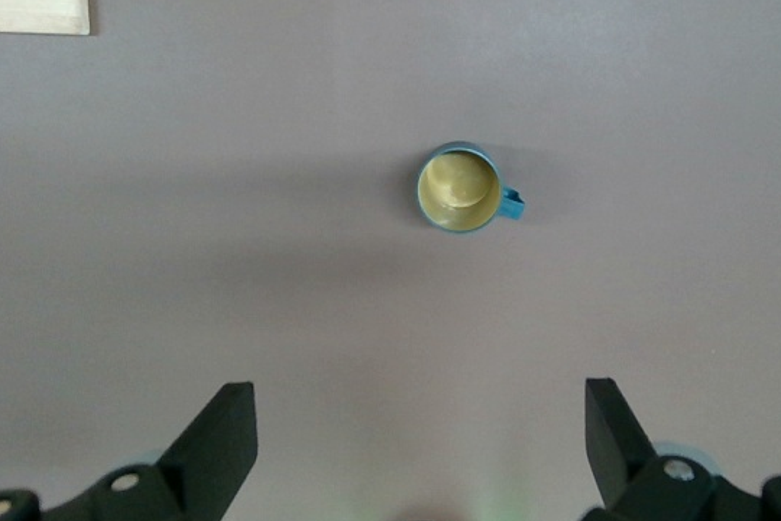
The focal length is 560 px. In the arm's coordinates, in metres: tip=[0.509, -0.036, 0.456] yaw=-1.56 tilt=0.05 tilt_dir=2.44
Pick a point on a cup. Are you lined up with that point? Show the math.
Cup: at (462, 191)
Spot straight below the gripper: (456, 178)
Error right in the picture ≈ 0.005 m
Error up in the picture ≈ -0.016 m
Picture right, in the arm's axes = (cos(yaw), sin(yaw)) = (cos(-1.56), sin(-1.56)) = (0.011, -1.000)
Picture up, in the arm's axes = (-sin(yaw), cos(yaw)) = (1.000, 0.011)
Move = error right * picture right + error up * picture up = 0.005 * (0.011, -1.000) + (-0.016) * (1.000, 0.011) = (-0.016, -0.005) m
New position = tip + move = (0.509, -0.036) + (-0.016, -0.005) = (0.493, -0.041) m
Distance to move = sqrt((-0.016)^2 + (-0.005)^2) = 0.017 m
Lined up (within 0.02 m)? 0.017 < 0.02, so yes
